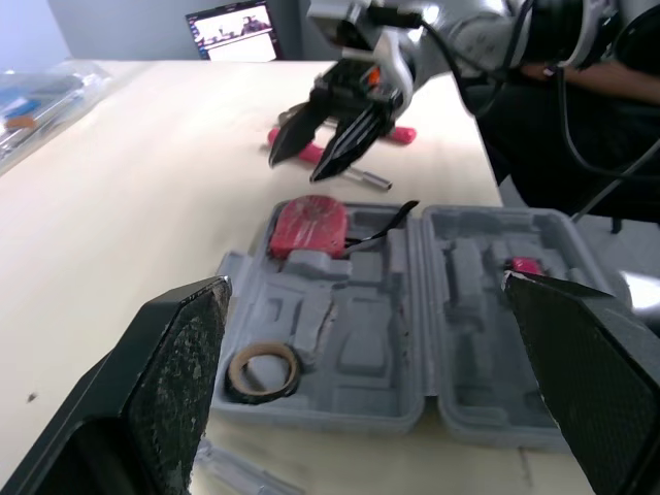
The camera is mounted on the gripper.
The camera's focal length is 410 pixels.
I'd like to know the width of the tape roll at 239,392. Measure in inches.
1.6
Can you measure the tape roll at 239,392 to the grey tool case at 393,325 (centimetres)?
10.0
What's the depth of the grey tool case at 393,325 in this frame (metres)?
0.254
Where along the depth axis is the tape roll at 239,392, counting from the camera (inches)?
8.7
